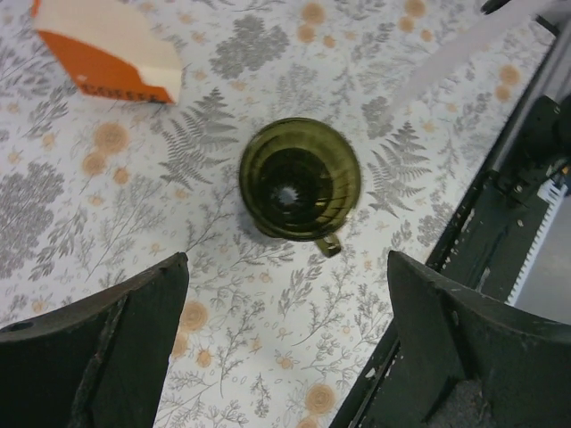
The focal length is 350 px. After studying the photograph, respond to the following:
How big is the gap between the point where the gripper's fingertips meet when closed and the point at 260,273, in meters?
0.335

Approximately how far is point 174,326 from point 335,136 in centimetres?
21.7

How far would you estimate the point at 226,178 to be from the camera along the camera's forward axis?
0.491 m

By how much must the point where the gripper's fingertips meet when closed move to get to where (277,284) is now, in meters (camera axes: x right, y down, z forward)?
(-0.016, 0.076, 0.329)

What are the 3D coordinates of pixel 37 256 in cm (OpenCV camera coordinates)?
(-31.9, 5.2, 43.6)

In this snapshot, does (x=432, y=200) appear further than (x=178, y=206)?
Yes

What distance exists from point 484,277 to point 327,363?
26.8 cm

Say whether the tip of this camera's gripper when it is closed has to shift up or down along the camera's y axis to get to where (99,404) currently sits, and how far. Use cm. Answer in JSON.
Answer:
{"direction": "down", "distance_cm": 2.4}

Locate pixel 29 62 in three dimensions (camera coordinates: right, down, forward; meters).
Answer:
(-0.357, -0.208, 0.474)

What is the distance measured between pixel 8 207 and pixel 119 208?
0.134 meters

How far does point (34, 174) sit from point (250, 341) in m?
0.357

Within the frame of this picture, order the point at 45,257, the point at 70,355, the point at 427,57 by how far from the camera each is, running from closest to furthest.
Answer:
the point at 70,355, the point at 45,257, the point at 427,57

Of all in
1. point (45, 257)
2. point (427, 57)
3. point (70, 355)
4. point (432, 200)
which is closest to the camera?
point (70, 355)

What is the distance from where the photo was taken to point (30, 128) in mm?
460

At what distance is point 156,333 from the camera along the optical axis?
4.50 inches

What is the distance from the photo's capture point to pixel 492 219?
0.544 m

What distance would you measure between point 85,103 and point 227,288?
32.0 centimetres

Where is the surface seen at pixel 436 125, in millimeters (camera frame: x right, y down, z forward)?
(235, -145, 560)

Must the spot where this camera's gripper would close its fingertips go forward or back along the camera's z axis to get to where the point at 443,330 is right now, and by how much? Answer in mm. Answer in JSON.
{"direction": "back", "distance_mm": 55}

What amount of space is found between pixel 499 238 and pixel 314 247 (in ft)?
0.968

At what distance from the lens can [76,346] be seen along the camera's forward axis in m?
0.072

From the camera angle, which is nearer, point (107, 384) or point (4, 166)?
point (107, 384)

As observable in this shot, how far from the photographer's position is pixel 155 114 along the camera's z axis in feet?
1.607

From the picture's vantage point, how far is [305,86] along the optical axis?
0.534 m

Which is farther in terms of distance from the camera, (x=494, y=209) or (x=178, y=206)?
(x=494, y=209)

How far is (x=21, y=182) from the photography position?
447mm

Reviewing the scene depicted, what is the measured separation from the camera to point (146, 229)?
46.3cm
